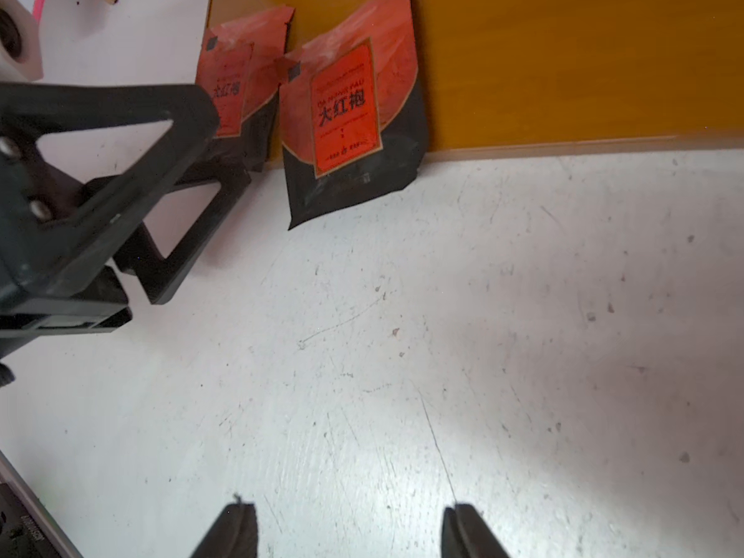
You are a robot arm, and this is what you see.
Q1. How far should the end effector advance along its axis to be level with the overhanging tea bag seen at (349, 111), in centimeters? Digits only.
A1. 14.9

